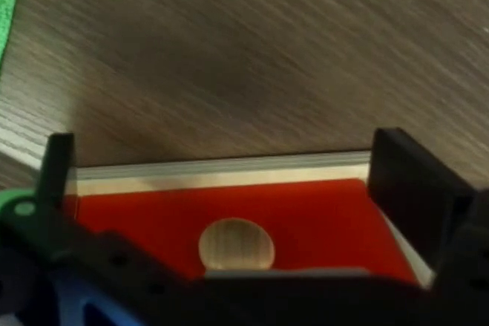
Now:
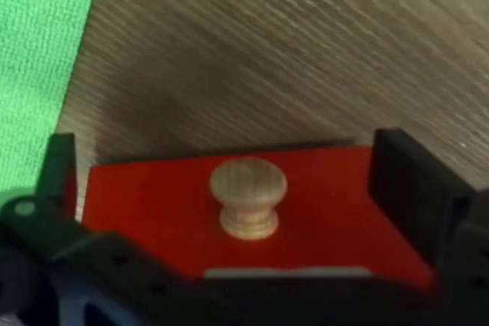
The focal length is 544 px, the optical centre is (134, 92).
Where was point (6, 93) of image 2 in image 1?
out of view
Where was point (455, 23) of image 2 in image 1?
out of view
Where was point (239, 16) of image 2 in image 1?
out of view
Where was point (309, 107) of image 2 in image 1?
out of view
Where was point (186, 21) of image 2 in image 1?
out of view
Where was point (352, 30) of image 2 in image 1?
out of view
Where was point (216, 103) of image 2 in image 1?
out of view
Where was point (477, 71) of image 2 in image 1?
out of view
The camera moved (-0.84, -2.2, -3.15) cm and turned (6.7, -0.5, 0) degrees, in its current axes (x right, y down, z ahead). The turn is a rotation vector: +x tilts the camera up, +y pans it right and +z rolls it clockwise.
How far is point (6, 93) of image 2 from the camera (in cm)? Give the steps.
Same point in image 1: out of view, so can't triangulate
Depth ~ 22.3 cm
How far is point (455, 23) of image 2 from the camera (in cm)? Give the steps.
Same point in image 1: out of view, so can't triangulate
Depth ~ 20.5 cm
